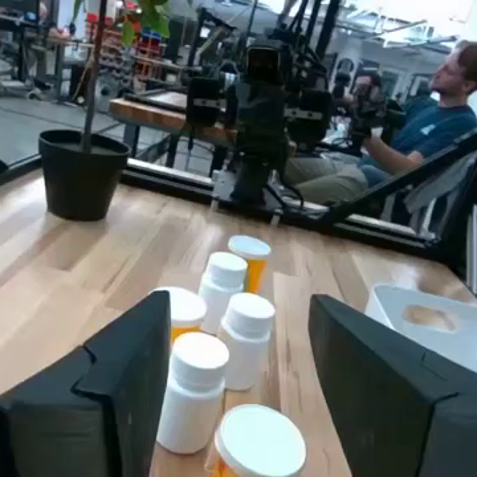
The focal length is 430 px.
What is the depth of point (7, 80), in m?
5.11
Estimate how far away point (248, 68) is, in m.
0.56
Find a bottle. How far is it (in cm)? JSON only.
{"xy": [191, 411], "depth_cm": 26.4}
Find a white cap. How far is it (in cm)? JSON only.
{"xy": [261, 448], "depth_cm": 21.1}
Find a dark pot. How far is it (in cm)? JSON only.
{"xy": [81, 174], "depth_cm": 54.4}
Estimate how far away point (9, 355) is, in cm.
32.2
